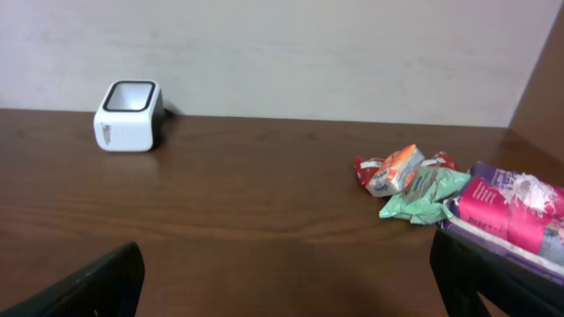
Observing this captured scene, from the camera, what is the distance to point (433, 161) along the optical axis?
0.428 meters

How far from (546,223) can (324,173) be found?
0.256 meters

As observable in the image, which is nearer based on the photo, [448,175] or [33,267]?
[33,267]

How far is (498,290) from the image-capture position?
0.217 ft

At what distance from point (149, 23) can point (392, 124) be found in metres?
0.521

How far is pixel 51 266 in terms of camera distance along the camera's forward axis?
10.97 inches

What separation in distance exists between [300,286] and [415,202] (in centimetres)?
17.2

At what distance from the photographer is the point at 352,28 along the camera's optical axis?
52.4cm

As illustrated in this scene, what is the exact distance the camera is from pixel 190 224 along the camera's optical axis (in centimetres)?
33.5

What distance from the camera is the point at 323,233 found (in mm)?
332

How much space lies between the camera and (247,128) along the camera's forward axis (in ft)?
1.855

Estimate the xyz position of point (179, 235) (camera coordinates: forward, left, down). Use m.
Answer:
(0.320, 0.112, 0.088)

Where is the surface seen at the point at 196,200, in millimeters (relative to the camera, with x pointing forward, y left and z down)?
(372, 107, 56)

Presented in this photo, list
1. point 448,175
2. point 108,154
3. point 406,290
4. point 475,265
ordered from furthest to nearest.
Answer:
point 108,154, point 448,175, point 406,290, point 475,265

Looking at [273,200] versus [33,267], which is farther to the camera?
[273,200]

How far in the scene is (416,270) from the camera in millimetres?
293

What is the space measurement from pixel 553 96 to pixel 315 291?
0.592m

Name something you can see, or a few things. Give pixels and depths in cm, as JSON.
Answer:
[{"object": "pink-purple pack", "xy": [510, 211], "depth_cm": 29.7}, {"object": "mint-green packet", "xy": [426, 194], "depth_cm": 33.7}, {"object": "white barcode scanner", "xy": [129, 114], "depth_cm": 44.3}, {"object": "orange-red packet", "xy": [394, 169], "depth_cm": 36.1}]
